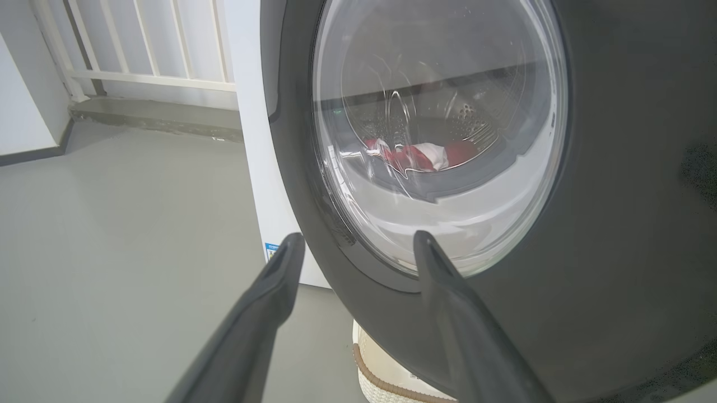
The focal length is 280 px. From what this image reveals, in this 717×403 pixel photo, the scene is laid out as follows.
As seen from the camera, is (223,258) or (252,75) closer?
(252,75)

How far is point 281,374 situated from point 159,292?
0.38 metres

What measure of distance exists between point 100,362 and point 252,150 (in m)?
0.52

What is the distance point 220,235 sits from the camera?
829 mm

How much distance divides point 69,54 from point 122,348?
1.59 m

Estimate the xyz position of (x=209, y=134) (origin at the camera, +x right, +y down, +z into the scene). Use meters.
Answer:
(-0.735, -0.293, 1.364)

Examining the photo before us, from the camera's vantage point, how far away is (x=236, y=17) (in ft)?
1.26

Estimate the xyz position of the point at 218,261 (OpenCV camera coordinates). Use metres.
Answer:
(-0.378, 0.187, 0.744)

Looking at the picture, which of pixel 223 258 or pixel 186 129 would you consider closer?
pixel 223 258

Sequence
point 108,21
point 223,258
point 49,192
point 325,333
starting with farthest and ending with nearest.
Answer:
1. point 108,21
2. point 49,192
3. point 223,258
4. point 325,333

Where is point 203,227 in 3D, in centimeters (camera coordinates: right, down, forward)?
(-48.0, 10.8, 85.5)

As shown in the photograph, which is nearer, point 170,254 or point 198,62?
point 170,254

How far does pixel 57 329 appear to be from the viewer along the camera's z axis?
554 millimetres

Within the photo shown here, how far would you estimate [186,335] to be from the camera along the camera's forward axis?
0.57 metres

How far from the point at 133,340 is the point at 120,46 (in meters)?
1.40

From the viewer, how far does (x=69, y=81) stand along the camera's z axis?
135.3 centimetres

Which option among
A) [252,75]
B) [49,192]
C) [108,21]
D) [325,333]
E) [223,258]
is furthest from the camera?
[108,21]

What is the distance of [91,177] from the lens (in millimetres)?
1050

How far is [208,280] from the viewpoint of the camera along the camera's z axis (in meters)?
0.69

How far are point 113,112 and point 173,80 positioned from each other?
377 millimetres

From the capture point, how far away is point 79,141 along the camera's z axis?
1.29m

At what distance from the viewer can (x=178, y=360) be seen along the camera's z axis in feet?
1.73

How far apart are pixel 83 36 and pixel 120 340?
4.905ft
